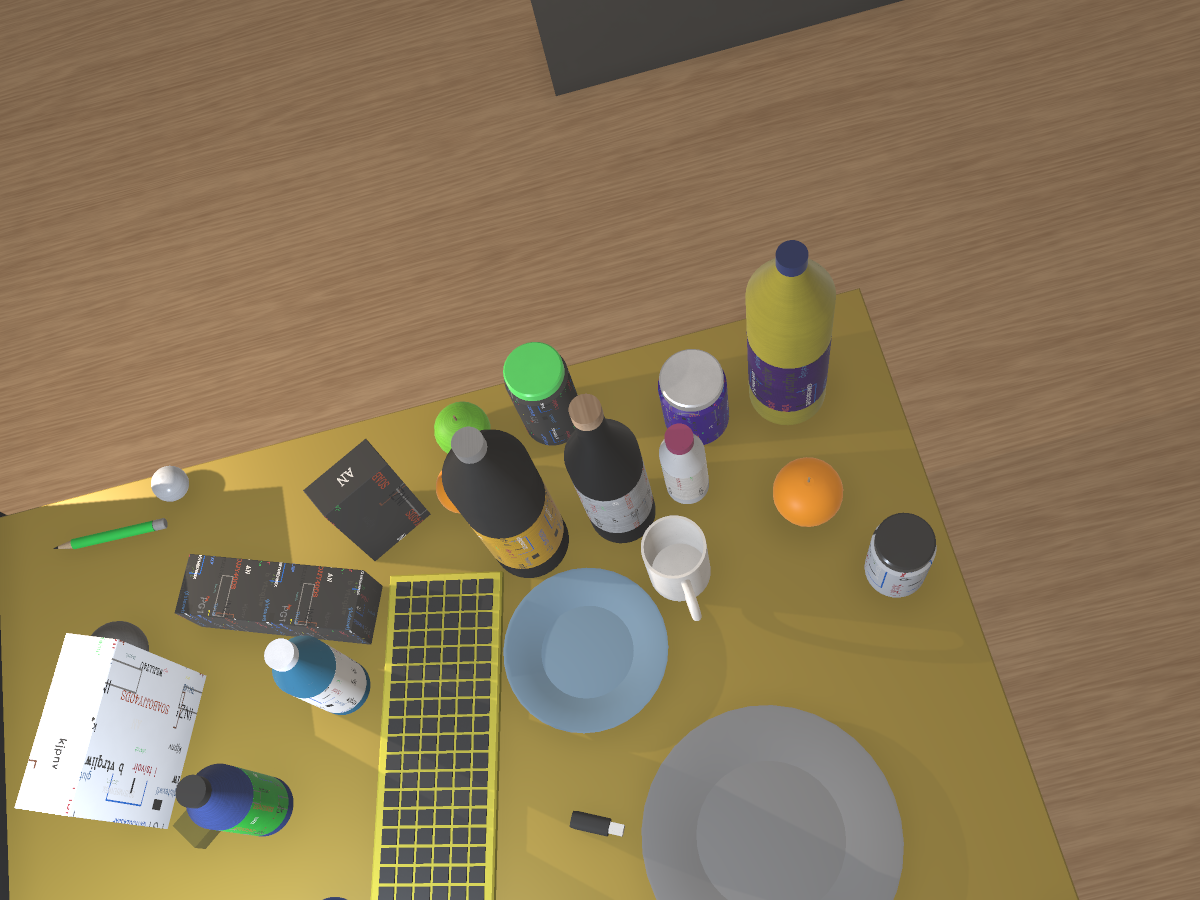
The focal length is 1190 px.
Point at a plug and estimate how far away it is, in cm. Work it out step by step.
Location: (595, 824)
Opposite edges: (571, 819), (623, 830)
Apparent span = sqrt((623 - 571)**2 + (830 - 819)**2) = 53 px
Physical span ~ 5.5 cm
Depth = focal length * physical span / apparent span = 1190 * 5.5 / 53 = 123.5 cm
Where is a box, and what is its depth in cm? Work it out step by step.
Location: (112, 734)
Opposite edges: (90, 818), (134, 646)
Apparent span = sqrt((134 - 90)**2 + (818 - 646)**2) = 178 px
Physical span ~ 16.7 cm
Depth = focal length * physical span / apparent span = 1190 * 16.7 / 178 = 111.6 cm
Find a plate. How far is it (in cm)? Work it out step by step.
Location: (771, 813)
Opposite edges: (646, 802), (895, 802)
Apparent span = 895 - 646 = 249 px
Physical span ~ 25.0 cm
Depth = focal length * physical span / apparent span = 1190 * 25.0 / 249 = 119.5 cm
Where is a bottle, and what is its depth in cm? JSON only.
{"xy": [684, 464], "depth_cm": 124.4}
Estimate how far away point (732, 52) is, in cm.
233.2
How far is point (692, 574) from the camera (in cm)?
122.5
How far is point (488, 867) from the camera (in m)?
1.222
